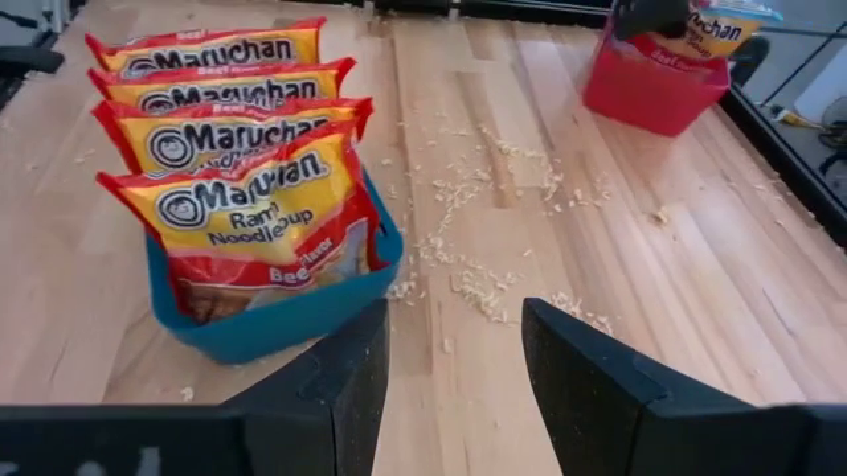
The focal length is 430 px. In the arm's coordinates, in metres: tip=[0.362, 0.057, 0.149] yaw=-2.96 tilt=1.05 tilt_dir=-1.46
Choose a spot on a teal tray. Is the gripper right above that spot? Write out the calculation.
Teal tray: at (271, 328)
Where the gripper would land: (402, 459)
Offset right in the image ≈ -0.075 m
Offset up in the image ≈ 0.052 m
Image right, in the arm's axes = (cos(yaw), sin(yaw)) = (cos(-2.96), sin(-2.96)) = (-0.984, -0.181)
Image up, in the arm's axes = (-sin(yaw), cos(yaw)) = (0.181, -0.984)
Move = offset right * image right + offset up * image up = -0.075 * (-0.984, -0.181) + 0.052 * (0.181, -0.984) = (0.083, -0.038) m
Target = tip + move = (0.362, 0.057) + (0.083, -0.038) = (0.445, 0.019) m
Length of the move = sqrt(0.083^2 + (-0.038)^2) = 0.091 m
Lined up (within 0.02 m)? 0.091 >= 0.02, so no
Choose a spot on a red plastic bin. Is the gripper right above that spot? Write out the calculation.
Red plastic bin: at (654, 97)
Where the gripper would land: (402, 459)
Offset right in the image ≈ 0.240 m
Offset up in the image ≈ 0.326 m
Image right, in the arm's axes = (cos(yaw), sin(yaw)) = (cos(-2.96), sin(-2.96)) = (-0.984, -0.181)
Image up, in the arm's axes = (-sin(yaw), cos(yaw)) = (0.181, -0.984)
Move = offset right * image right + offset up * image up = 0.240 * (-0.984, -0.181) + 0.326 * (0.181, -0.984) = (-0.177, -0.364) m
Target = tip + move = (0.362, 0.057) + (-0.177, -0.364) = (0.185, -0.307) m
Length of the move = sqrt((-0.177)^2 + (-0.364)^2) = 0.405 m
Lined up (within 0.02 m)? 0.405 >= 0.02, so no
